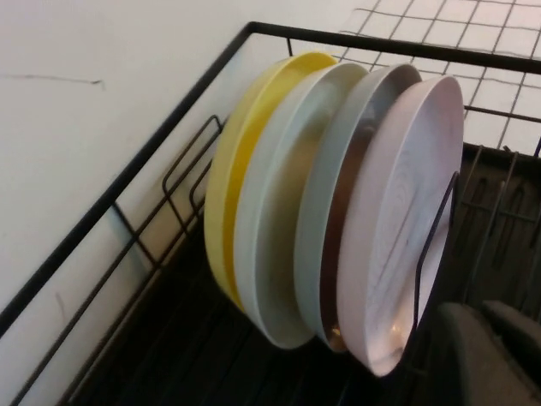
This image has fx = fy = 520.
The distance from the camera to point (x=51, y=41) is 30.6 cm.
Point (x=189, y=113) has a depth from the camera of 43.8 cm.
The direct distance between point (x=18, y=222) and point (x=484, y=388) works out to 29.4 cm.
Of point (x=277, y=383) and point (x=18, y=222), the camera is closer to point (x=18, y=222).
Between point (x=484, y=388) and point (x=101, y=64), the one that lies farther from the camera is point (x=101, y=64).
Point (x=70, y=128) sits 33.1 cm from the camera.
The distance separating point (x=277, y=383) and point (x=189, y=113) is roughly 22.6 cm.
